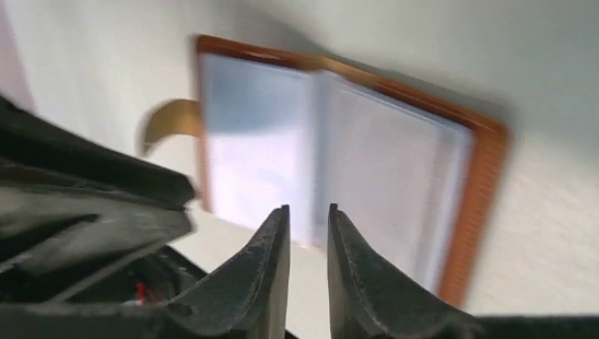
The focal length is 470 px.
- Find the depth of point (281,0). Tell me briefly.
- Roughly 21.9 cm.
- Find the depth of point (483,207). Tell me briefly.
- Roughly 17.3 cm.
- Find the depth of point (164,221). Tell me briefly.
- Roughly 18.6 cm.
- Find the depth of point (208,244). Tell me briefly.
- Roughly 37.0 cm.
